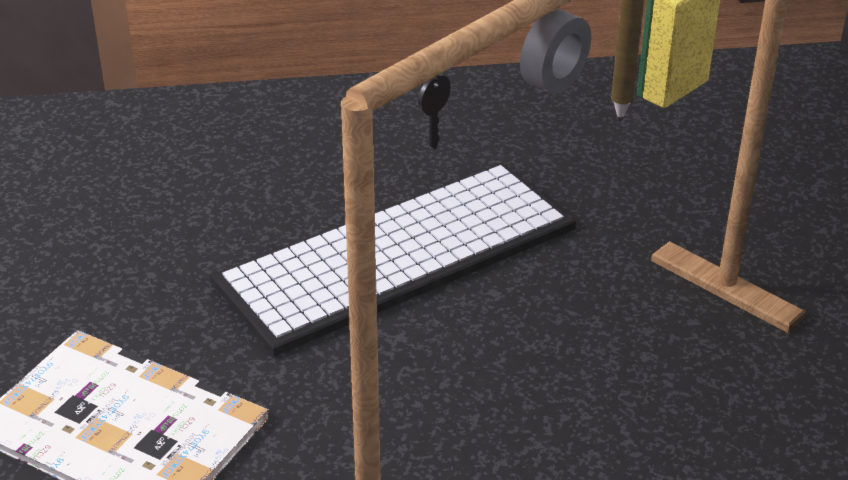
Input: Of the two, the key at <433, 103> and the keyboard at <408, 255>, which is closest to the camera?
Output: the key
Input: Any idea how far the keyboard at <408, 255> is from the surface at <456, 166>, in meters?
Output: 0.18 metres
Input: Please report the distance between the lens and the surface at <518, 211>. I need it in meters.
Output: 1.47 metres
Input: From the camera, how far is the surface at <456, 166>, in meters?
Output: 1.57 metres
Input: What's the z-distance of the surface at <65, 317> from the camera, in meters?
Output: 1.37 metres
